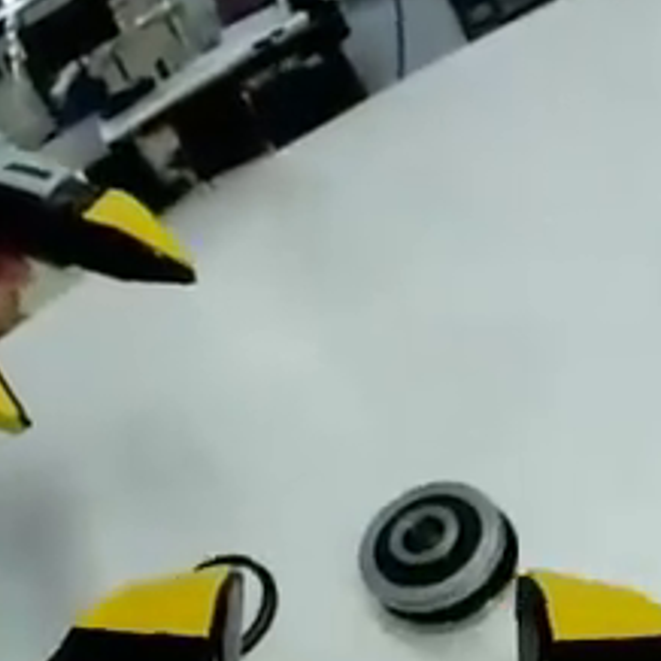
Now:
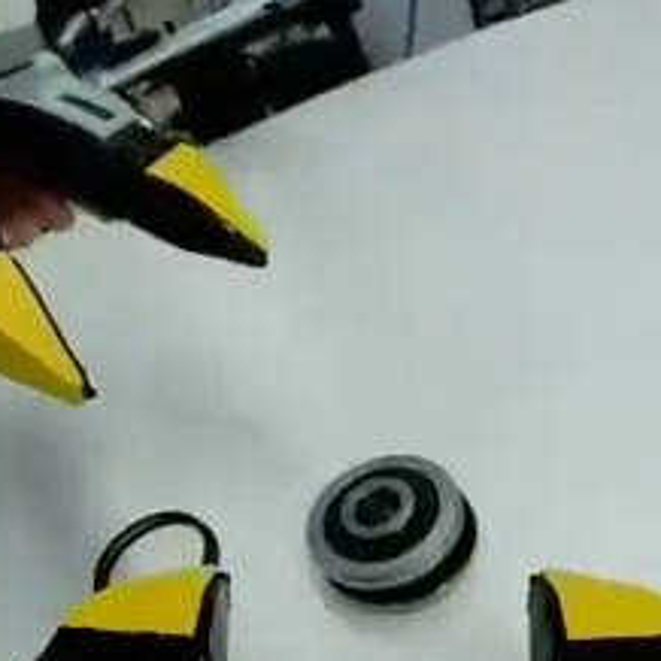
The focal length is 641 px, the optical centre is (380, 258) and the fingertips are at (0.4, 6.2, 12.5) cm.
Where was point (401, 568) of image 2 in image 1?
[450, 590]
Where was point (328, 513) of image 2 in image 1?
[378, 543]
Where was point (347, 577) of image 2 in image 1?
[399, 602]
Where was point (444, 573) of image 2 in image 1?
[489, 591]
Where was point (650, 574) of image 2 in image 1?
[637, 575]
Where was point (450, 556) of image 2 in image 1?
[494, 575]
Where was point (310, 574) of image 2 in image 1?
[365, 602]
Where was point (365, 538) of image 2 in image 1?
[413, 564]
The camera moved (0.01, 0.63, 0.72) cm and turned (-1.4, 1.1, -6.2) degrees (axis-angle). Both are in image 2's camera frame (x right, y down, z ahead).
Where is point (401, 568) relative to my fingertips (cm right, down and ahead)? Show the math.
Same point in image 1: (450, 590)
Lens distortion: too large to triangulate
Estimated depth ≈ 14.1 cm
Right of the camera ≈ 0.5 cm
Down from the camera ≈ 7.4 cm
Offset = (right, down, depth) - fingertips = (0.5, 7.4, 14.1) - (0.4, 6.2, 12.5) = (0.1, 1.2, 1.6) cm
Would closing now pinch that exact spot? no
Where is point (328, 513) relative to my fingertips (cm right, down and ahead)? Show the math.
Same point in image 1: (378, 543)
Lens distortion: too large to triangulate
Estimated depth ≈ 16.0 cm
Right of the camera ≈ -1.4 cm
Down from the camera ≈ 6.8 cm
Offset = (right, down, depth) - fingertips = (-1.4, 6.8, 16.0) - (0.4, 6.2, 12.5) = (-1.8, 0.6, 3.5) cm
Would closing now pinch that exact spot? no
